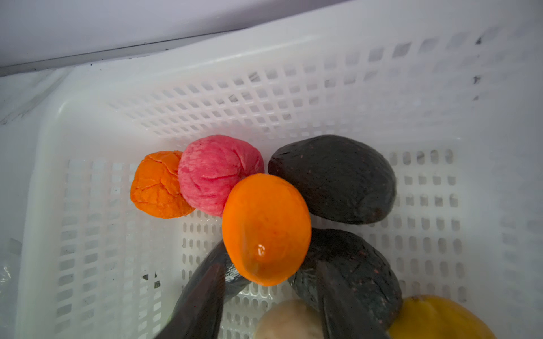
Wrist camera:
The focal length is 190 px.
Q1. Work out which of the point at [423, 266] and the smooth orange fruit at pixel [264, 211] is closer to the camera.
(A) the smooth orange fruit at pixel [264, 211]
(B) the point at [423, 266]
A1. A

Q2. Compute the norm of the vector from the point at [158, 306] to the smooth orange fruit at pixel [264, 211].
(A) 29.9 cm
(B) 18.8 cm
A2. B

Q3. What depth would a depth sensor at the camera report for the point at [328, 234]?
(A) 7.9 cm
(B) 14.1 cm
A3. B

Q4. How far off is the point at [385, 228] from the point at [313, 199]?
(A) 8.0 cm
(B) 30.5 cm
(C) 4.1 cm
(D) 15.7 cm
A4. A

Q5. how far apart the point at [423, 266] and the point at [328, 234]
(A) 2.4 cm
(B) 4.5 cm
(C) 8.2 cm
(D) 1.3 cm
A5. C

